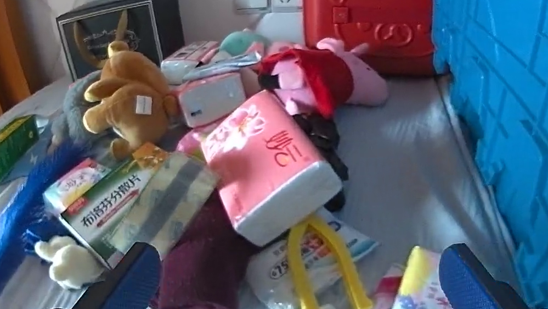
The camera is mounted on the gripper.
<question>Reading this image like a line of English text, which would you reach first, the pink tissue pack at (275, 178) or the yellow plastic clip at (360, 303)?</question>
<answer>the pink tissue pack</answer>
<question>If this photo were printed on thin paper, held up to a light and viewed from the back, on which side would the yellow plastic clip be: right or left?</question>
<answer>left</answer>
